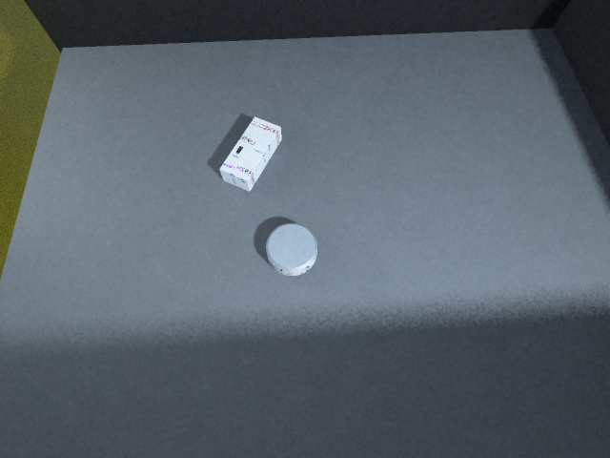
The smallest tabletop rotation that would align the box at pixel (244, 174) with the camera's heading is 24 degrees.
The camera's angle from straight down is 24 degrees.
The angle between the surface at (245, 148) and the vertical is 90 degrees.
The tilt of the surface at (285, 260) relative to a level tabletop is 1 degree.
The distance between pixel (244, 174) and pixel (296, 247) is 16.6cm.
